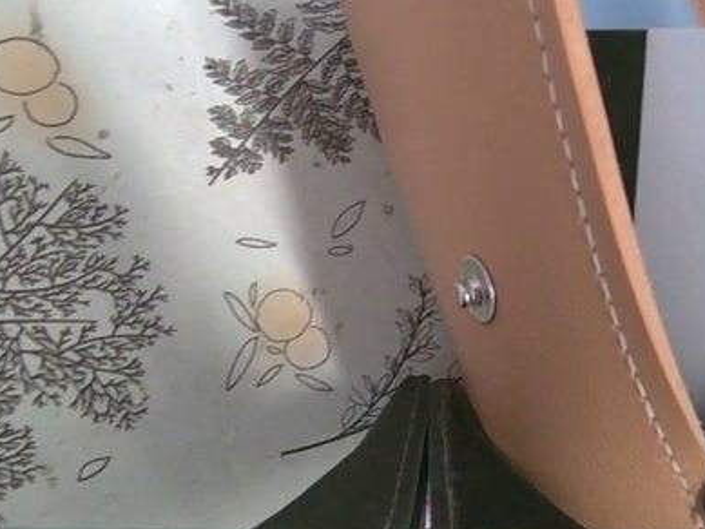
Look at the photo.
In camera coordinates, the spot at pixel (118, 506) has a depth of 5.3 in.
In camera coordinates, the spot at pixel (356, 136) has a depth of 6.0 in.
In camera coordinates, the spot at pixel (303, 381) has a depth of 5.7 in.
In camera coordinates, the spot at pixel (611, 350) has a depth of 3.3 in.
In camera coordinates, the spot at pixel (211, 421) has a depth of 5.5 in.
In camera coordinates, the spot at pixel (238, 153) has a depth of 5.7 in.
